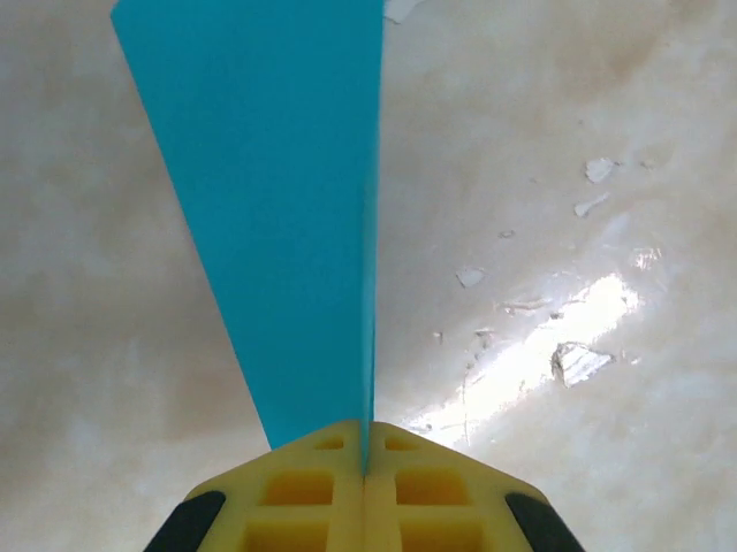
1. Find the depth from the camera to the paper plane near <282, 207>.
around 0.133 m
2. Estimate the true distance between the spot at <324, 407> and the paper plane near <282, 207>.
around 0.062 m
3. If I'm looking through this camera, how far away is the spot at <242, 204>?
around 0.133 m
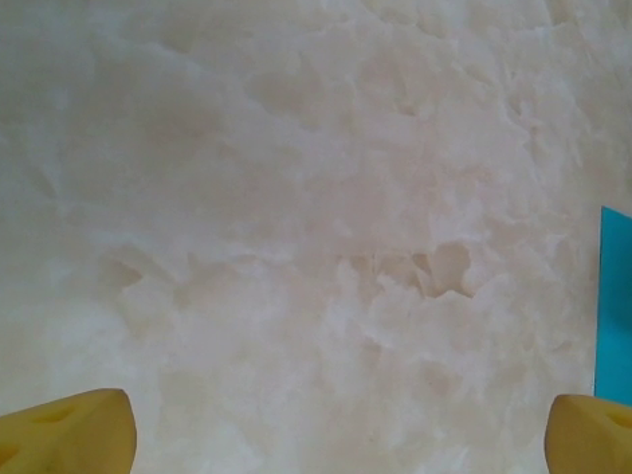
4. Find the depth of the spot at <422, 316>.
around 0.243 m
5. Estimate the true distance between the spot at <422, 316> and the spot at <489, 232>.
around 0.064 m
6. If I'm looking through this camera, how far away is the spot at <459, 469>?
around 0.253 m
